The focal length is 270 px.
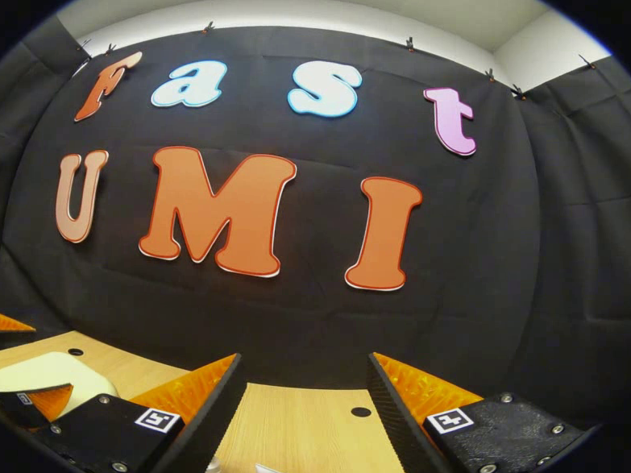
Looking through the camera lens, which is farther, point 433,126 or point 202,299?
point 433,126

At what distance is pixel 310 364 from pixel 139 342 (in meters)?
0.494

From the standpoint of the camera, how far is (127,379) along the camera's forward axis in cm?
43.6

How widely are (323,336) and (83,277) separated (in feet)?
2.338

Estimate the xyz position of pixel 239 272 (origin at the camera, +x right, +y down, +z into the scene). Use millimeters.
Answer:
(-173, 94, 571)

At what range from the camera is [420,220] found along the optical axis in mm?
635

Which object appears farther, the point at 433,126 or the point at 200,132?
the point at 433,126

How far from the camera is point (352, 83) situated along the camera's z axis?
24.34 inches

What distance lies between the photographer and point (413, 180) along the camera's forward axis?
2.089 ft

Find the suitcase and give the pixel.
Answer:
[47,374]

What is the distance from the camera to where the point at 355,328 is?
2.016 ft

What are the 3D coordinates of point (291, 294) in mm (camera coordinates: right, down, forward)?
(-56, 154, 590)

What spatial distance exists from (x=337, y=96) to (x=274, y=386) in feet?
3.063

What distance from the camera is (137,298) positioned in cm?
54.3

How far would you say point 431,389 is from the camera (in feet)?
0.298

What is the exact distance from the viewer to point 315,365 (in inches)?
24.18

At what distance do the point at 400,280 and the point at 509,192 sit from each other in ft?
1.766
